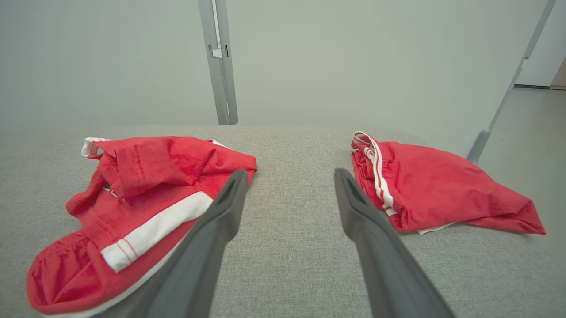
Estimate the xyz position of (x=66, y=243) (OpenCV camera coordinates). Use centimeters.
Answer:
(-19.0, 7.5, 18.3)

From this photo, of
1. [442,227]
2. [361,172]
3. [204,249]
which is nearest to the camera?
[204,249]

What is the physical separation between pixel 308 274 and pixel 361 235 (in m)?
0.143

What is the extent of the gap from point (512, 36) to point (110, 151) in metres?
1.044

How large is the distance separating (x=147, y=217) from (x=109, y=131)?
0.382 meters

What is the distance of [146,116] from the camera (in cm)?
78.8

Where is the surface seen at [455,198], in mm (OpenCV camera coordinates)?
(201, 47, 252)

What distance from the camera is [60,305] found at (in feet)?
0.474

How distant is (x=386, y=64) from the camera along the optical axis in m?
0.698

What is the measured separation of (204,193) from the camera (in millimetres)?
231

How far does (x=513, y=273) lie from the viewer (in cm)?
20.1

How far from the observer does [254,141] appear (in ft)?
1.319

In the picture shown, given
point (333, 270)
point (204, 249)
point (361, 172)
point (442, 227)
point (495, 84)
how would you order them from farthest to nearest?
point (495, 84) → point (361, 172) → point (442, 227) → point (333, 270) → point (204, 249)

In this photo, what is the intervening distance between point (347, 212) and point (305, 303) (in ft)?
0.443

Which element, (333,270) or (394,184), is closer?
(333,270)

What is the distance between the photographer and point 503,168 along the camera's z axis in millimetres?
1362

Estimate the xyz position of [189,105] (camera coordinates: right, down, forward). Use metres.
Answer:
(-0.329, -0.186, 0.765)

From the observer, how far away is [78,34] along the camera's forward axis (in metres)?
0.648

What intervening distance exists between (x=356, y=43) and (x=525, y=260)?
25.57 inches

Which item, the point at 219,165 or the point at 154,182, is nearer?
the point at 154,182

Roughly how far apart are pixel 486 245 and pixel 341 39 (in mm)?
634

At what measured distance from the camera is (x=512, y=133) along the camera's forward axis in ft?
5.844

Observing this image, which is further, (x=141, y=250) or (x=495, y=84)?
(x=495, y=84)
